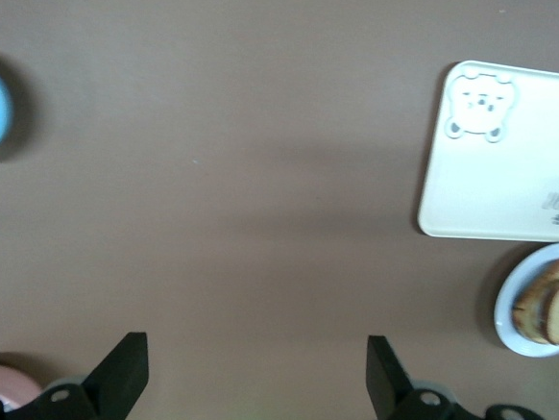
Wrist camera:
<question>Determine whether point (481, 319) or point (214, 37) is closer to the camera.</question>
<answer>point (214, 37)</answer>
<question>Point (29, 49) closer than 71 centimetres to the lens? Yes or no?</question>
<answer>Yes</answer>
<question>Estimate the distance that separates point (153, 227) and the tray at (509, 161). [cm] Roughly is fine.</question>
<answer>56</answer>
<question>For this photo, is point (136, 135) or point (145, 408) closer to the camera?</question>
<answer>point (136, 135)</answer>
<question>At what distance from the camera does the tray at (509, 161) appear? [cm] Roughly is fine.</question>
<answer>59</answer>
